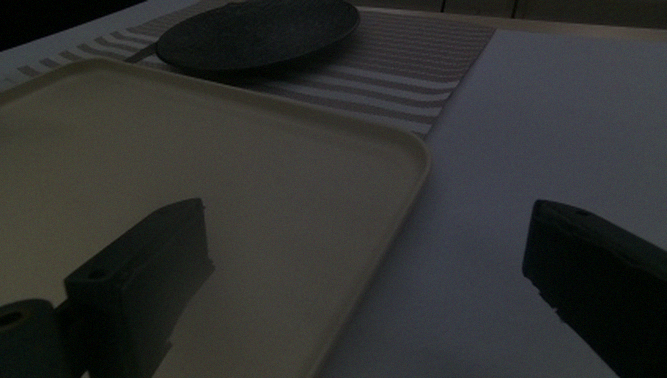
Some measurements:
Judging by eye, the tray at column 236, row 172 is 21 centimeters from the camera.
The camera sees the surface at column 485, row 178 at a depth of 20 centimeters.
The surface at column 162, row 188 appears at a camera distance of 21 centimeters.
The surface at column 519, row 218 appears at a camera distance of 18 centimeters.
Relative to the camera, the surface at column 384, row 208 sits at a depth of 19 centimeters.
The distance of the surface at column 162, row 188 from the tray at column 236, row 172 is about 5 centimeters.
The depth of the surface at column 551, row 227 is 8 centimeters.
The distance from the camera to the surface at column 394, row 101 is 26 centimeters.
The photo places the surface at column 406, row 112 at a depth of 25 centimeters.
